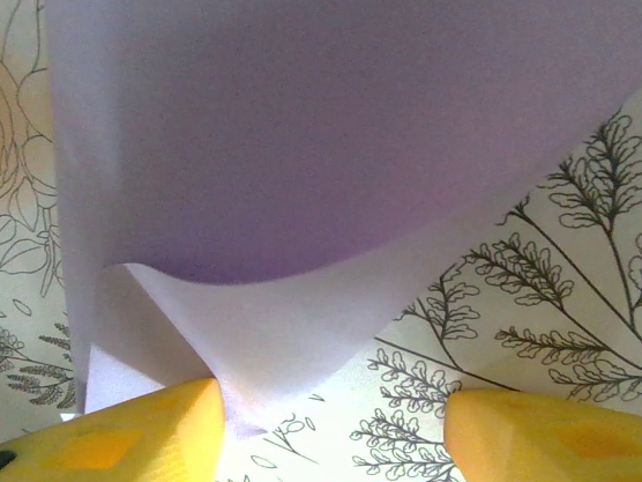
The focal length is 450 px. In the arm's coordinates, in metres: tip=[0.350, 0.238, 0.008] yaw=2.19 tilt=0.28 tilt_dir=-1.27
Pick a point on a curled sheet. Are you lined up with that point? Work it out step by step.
Curled sheet: at (277, 117)
Where the gripper would land: (348, 394)
Offset right in the picture: about -0.010 m
Offset up in the picture: about 0.057 m
Picture right, in the arm's axes = (cos(yaw), sin(yaw)) = (cos(2.19), sin(2.19)) = (-0.580, 0.814)
Picture up, in the arm's axes = (-sin(yaw), cos(yaw)) = (-0.814, -0.580)
Move = offset right * picture right + offset up * picture up = -0.010 * (-0.580, 0.814) + 0.057 * (-0.814, -0.580) = (-0.041, -0.041) m
Goal = tip + move = (0.350, 0.238) + (-0.041, -0.041) = (0.309, 0.197) m
Distance to move = sqrt((-0.041)^2 + (-0.041)^2) = 0.058 m
Lined up (within 0.02 m)? 0.058 >= 0.02, so no
